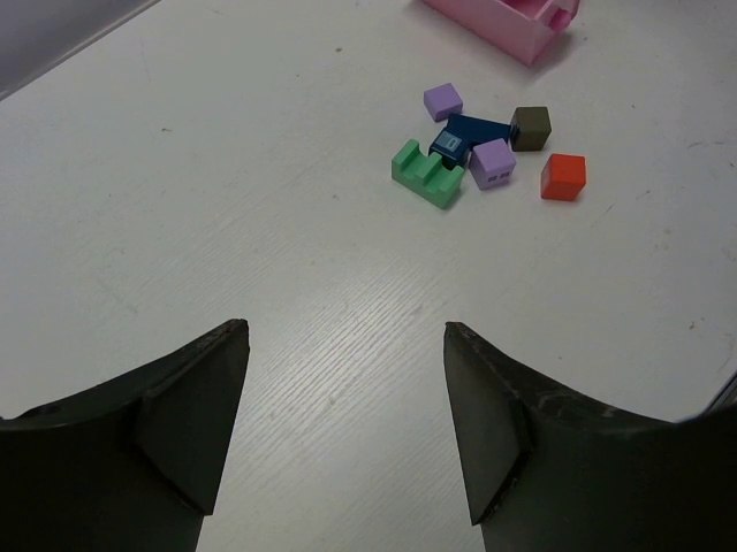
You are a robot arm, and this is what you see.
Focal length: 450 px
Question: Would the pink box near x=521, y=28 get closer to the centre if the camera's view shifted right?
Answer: yes

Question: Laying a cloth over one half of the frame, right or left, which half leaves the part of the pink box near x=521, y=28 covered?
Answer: right

